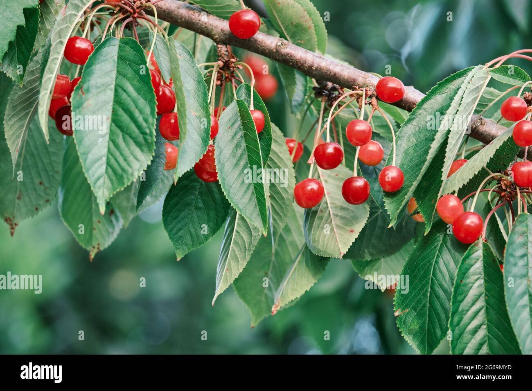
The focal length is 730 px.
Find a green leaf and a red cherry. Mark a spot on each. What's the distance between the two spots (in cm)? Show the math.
Green leaf: pixel (115, 116), depth ≈ 38.4 cm
Red cherry: pixel (207, 166), depth ≈ 43.7 cm
Offset across the image ≈ 5.0 cm
Depth offset = 43.7 - 38.4 = 5.3 cm
Total distance = √(offset across the image² + depth offset²) = √(5.0² + 5.3²) = 7.3 cm
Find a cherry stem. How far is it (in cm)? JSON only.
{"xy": [317, 131], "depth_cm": 47.3}
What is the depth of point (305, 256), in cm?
48.4
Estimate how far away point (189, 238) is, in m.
0.45
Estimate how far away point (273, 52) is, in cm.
48.0
